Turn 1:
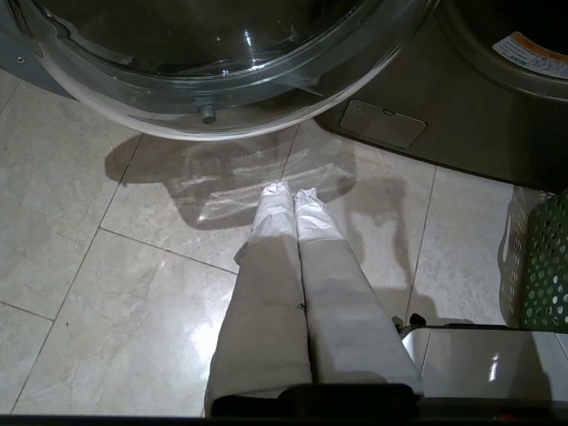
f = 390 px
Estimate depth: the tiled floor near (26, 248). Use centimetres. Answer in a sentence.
The camera is 79.2 centimeters from the tiled floor near (26, 248).
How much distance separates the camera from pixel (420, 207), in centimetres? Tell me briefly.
Approximately 90.4 centimeters.
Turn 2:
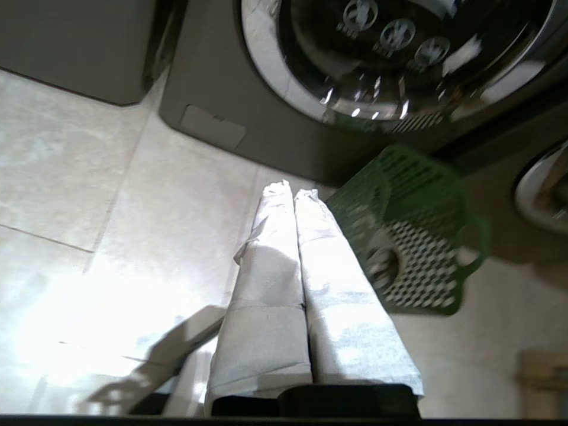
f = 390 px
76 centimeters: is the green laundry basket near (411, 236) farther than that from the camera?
yes
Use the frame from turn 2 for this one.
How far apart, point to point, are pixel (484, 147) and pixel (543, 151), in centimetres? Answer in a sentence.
They're about 11.5 centimeters apart.
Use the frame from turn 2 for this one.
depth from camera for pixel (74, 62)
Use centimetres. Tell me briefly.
Roughly 85.8 centimeters.
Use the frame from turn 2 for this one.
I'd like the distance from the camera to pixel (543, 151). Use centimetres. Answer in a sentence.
I'd estimate 87.7 centimeters.
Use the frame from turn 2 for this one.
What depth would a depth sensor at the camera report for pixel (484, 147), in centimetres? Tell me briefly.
Close to 93.0 centimeters.
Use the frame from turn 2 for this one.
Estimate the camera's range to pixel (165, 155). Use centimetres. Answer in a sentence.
It's about 103.4 centimeters away.
